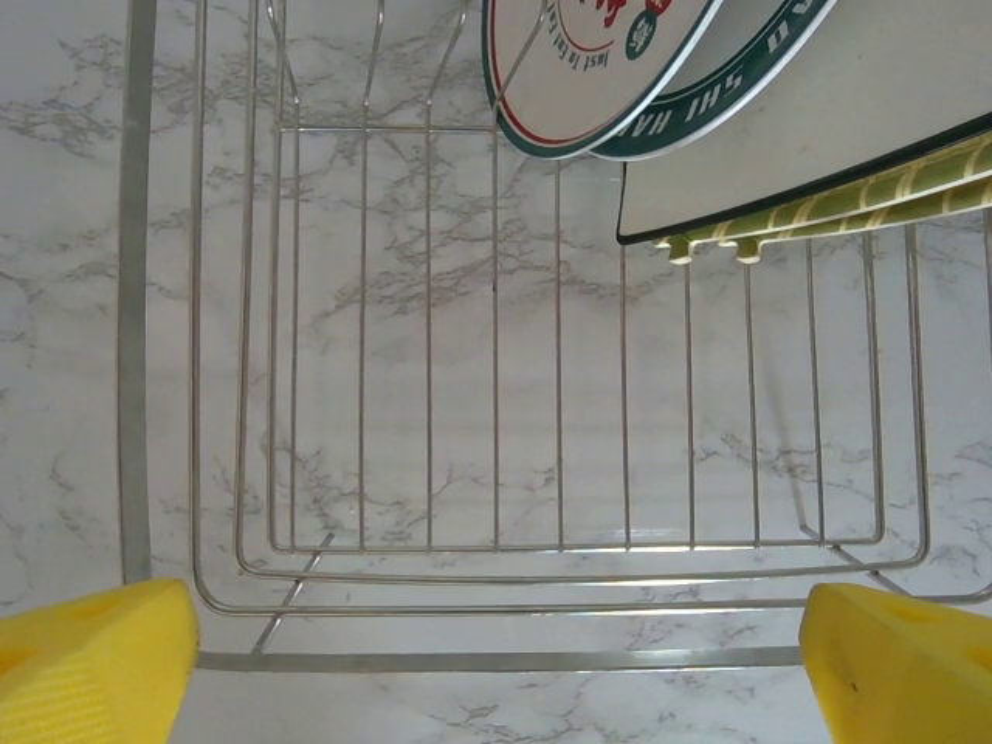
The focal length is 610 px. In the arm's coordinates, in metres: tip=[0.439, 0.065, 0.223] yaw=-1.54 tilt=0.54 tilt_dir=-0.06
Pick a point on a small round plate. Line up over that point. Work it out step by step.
Small round plate: pixel (600, 58)
Spot straight below the gripper: (480, 497)
Offset right in the image ≈ 0.044 m
Offset up in the image ≈ 0.174 m
Image right, in the arm's axes = (cos(yaw), sin(yaw)) = (cos(-1.54), sin(-1.54)) = (0.031, -1.000)
Image up, in the arm's axes = (-sin(yaw), cos(yaw)) = (1.000, 0.031)
Move = offset right × image right + offset up × image up = 0.044 × (0.031, -1.000) + 0.174 × (1.000, 0.031) = (0.175, -0.039) m
Goal = tip + move = (0.439, 0.065) + (0.175, -0.039) = (0.614, 0.026) m
Length of the move = √(0.175² + (-0.039)²) = 0.179 m
Lined up to begin with (within 0.02 m)? 0.179 ≥ 0.02, so no
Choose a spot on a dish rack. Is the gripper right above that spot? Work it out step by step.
Dish rack: pixel (648, 541)
Spot straight below the gripper: (480, 497)
Offset right in the image ≈ 0.083 m
Offset up in the image ≈ -0.022 m
Image right, in the arm's axes = (cos(yaw), sin(yaw)) = (cos(-1.54), sin(-1.54)) = (0.031, -1.000)
Image up, in the arm's axes = (-sin(yaw), cos(yaw)) = (1.000, 0.031)
Move = offset right × image right + offset up × image up = 0.083 × (0.031, -1.000) + (-0.022) × (1.000, 0.031) = (-0.019, -0.084) m
Goal = tip + move = (0.439, 0.065) + (-0.019, -0.084) = (0.420, -0.019) m
Length of the move = √((-0.019)² + (-0.084)²) = 0.086 m
Lined up (within 0.02 m)? 0.086 ≥ 0.02, so no
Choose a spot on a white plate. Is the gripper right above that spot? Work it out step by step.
White plate: pixel (887, 86)
Spot straight below the gripper: (480, 497)
Offset right in the image ≈ 0.121 m
Offset up in the image ≈ 0.133 m
Image right, in the arm's axes = (cos(yaw), sin(yaw)) = (cos(-1.54), sin(-1.54)) = (0.031, -1.000)
Image up, in the arm's axes = (-sin(yaw), cos(yaw)) = (1.000, 0.031)
Move = offset right × image right + offset up × image up = 0.121 × (0.031, -1.000) + 0.133 × (1.000, 0.031) = (0.137, -0.117) m
Goal = tip + move = (0.439, 0.065) + (0.137, -0.117) = (0.576, -0.052) m
Length of the move = √(0.137² + (-0.117)²) = 0.180 m
Lined up (within 0.02 m)? 0.180 ≥ 0.02, so no
